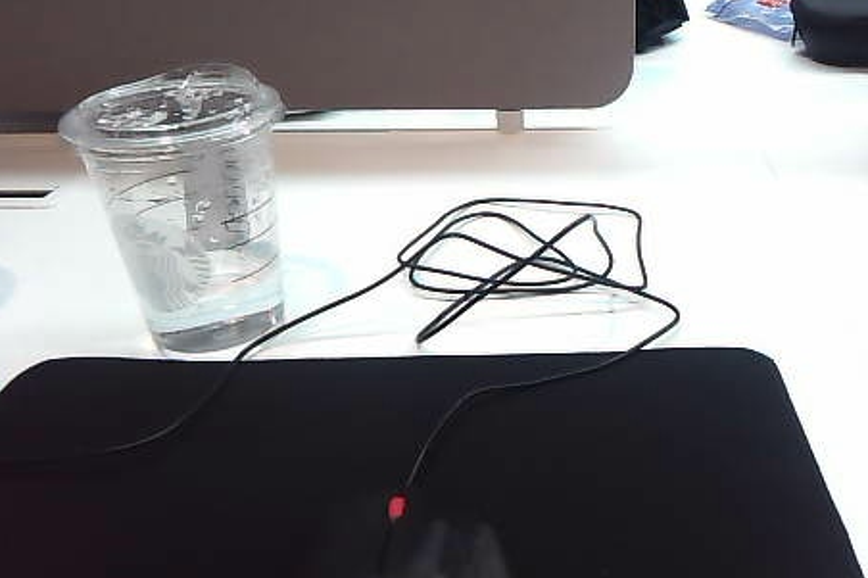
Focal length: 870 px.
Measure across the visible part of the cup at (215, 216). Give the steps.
Physical span ≈ 13.3 cm
Edge pixels: (152, 77), (266, 327)
Span in the image = sqrt((266 - 152)^2 + (327 - 77)^2) = 275 px
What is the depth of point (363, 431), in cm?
37.1
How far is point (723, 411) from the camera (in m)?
0.383
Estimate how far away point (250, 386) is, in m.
0.401
